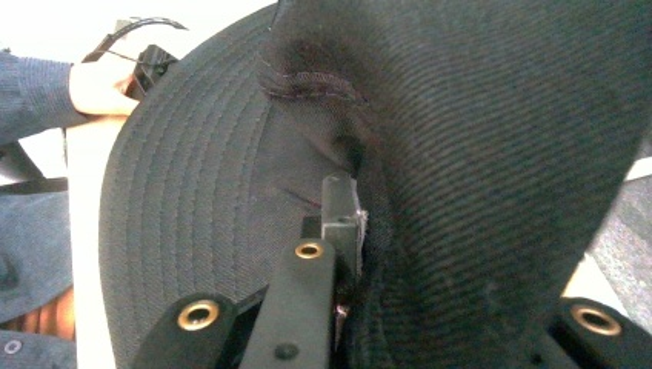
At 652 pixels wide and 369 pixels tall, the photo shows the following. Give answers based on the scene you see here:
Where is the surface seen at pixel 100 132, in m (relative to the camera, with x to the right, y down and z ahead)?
(-0.297, -0.070, 0.440)

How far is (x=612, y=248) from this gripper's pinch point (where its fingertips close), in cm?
142.4

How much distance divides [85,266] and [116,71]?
23.2 centimetres

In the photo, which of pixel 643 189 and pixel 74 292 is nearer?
pixel 74 292

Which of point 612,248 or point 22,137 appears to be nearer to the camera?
point 22,137

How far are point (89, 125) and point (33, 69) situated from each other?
8.6cm

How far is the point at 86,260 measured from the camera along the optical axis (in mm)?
379

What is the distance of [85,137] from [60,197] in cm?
9.2

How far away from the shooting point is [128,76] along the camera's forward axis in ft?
1.323

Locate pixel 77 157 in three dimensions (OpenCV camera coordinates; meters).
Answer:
(-0.315, -0.036, 0.423)

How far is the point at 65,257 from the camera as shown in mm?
405

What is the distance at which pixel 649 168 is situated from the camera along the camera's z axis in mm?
1286

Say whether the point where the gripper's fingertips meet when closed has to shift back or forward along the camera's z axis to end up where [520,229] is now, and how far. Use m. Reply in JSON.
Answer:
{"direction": "back", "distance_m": 0.063}

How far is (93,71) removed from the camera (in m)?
0.396

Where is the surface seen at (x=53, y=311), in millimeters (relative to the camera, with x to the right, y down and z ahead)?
(-315, 146, 384)

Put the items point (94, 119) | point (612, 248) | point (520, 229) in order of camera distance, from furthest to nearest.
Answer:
point (612, 248) → point (94, 119) → point (520, 229)

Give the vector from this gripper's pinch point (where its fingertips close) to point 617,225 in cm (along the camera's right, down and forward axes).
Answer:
(102.4, 13.2, 105.5)

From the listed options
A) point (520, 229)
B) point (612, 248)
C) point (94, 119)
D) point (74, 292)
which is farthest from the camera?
point (612, 248)

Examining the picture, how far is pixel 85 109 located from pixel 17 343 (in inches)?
10.41

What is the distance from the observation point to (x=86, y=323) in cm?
35.5

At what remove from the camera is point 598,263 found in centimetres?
111.1

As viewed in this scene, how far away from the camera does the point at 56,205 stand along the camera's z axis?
0.436 m

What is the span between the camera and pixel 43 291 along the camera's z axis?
0.385m

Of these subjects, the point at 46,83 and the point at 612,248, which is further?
the point at 612,248

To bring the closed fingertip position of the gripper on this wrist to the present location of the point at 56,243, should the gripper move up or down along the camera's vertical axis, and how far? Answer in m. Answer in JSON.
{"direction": "down", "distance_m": 0.064}

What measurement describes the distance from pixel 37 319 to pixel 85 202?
13.9 cm

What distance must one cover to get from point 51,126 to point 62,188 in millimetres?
185
